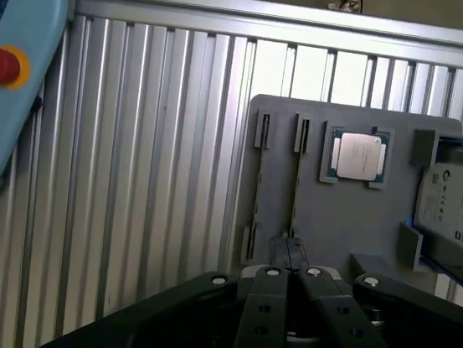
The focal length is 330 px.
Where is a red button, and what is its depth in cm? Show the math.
Pixel: (3, 62)
Edges: (5, 50), (5, 83)
Span in the image = 83 − 50 = 33 px
Actual span ≈ 2.7 cm
Depth = focal length × actual span / span in the image = 330 × 2.7 / 33 = 27.0 cm
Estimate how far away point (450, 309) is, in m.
0.086
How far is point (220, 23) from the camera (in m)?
0.319
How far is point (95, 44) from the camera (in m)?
0.320
